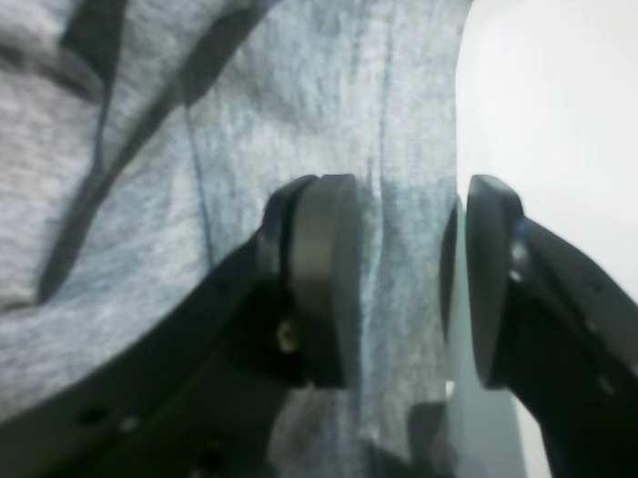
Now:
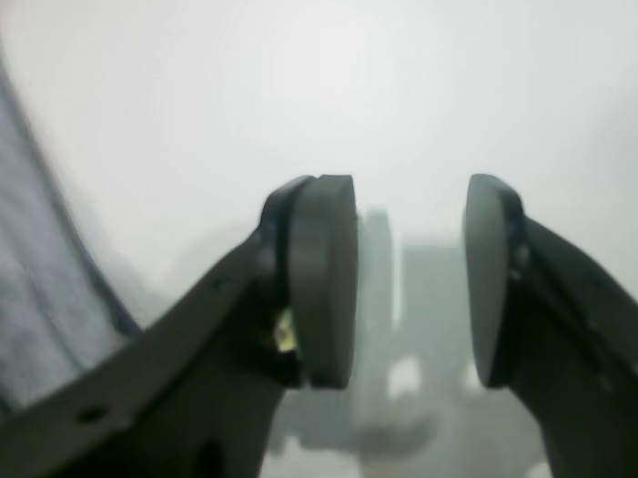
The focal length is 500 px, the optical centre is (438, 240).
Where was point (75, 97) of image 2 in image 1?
[495, 134]
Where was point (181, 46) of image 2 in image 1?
[636, 130]
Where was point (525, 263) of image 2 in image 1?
on the gripper
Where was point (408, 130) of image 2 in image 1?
out of view
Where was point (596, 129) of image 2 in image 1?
out of view
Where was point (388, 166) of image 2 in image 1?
out of view
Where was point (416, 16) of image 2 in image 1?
out of view
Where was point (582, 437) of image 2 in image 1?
on the gripper
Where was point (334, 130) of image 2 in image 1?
out of view
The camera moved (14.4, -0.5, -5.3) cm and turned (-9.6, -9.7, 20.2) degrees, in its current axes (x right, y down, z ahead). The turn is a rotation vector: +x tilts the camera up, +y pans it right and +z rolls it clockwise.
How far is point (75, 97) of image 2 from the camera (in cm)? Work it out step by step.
Match in image 1: (495, 134)
Lens distortion: small
With the camera's turn undone = (495, 134) rotated by (9.6, 9.7, -20.2) degrees = (528, 9)
Shift in x = 528 - 75 = 453 px
Pixels from centre = 528 - 438 = 90 px
Depth = (focal length * move right - pixels from centre * move ahead) / shift = (500 * 14.4 - 90 * (-5.3)) / 453 = (7200 - (-477)) / 453 = 7677 / 453 = 16.9 cm
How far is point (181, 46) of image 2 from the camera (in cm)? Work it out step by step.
Match in image 1: (636, 130)
Lens distortion: small
With the camera's turn undone = (636, 130) rotated by (9.6, 9.7, -20.2) degrees = (682, -63)
Shift in x = 682 - 181 = 501 px
Pixels from centre = 682 - 438 = 244 px
Depth = (focal length * move right - pixels from centre * move ahead) / shift = (500 * 14.4 - 244 * (-5.3)) / 501 = (7200 - (-1293.2)) / 501 = 8493.2 / 501 = 17.0 cm
